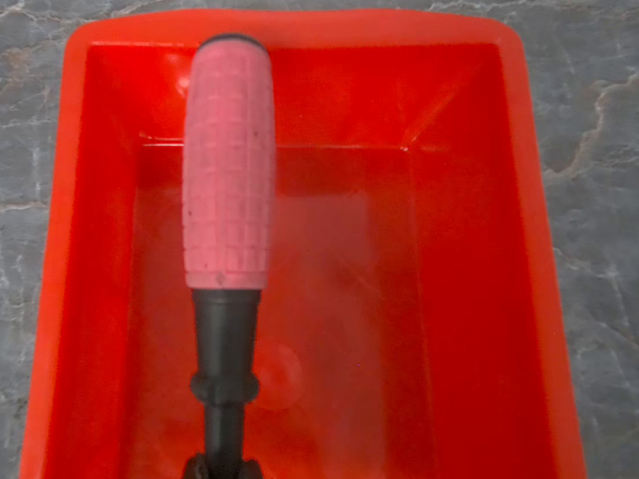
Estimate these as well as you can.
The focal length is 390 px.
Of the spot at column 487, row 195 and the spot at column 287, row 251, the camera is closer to the spot at column 487, row 195.
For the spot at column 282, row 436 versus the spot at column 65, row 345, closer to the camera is the spot at column 65, row 345.
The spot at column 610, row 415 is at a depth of 0.175 m.
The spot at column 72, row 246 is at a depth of 0.093 m.
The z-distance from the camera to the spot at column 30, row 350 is 0.134 m.
